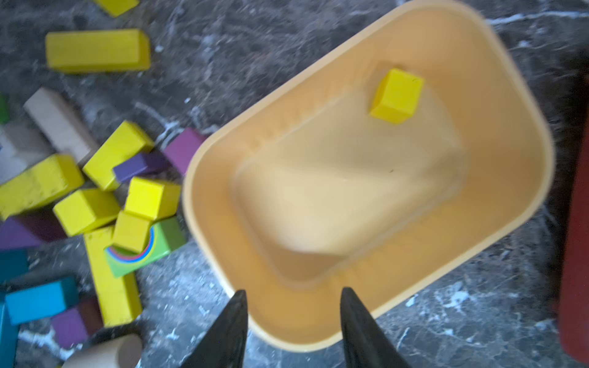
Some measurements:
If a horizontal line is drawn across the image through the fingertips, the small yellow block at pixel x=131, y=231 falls above it.
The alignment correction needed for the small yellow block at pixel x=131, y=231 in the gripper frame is 5.9 in to the left and 1.3 in down.
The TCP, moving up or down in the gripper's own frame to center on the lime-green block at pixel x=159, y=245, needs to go 1.7 in down.
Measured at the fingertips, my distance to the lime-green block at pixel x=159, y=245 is 6.0 in.
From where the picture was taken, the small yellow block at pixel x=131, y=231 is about 7.4 in away.
